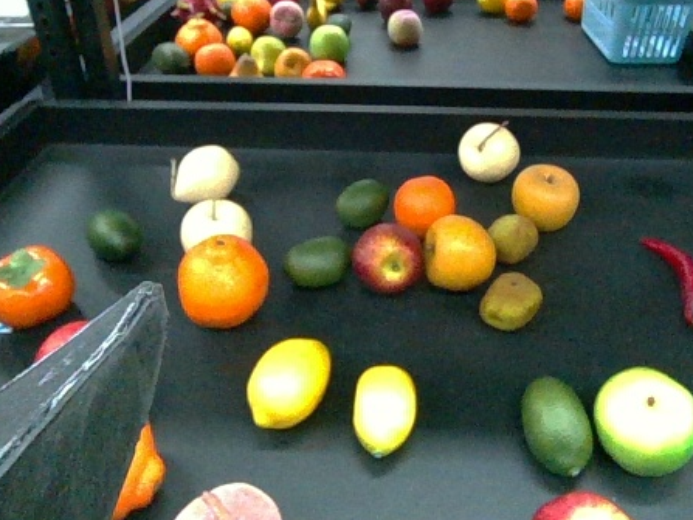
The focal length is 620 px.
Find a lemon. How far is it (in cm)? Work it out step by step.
Location: (290, 374)
Endpoints: (289, 339), (289, 427)
Size in pixels = 427 − 339 = 88 px
Actual size ≈ 7.7 cm
Depth = focal length × actual size / size in pixels = 620 × 7.7 / 88 = 54.2 cm
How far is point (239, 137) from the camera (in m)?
0.998
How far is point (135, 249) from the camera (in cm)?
76.0
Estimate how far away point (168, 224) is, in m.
0.831
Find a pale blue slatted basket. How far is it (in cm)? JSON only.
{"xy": [639, 25], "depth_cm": 132.7}
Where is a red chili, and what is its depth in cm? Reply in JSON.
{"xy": [679, 263], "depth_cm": 72.8}
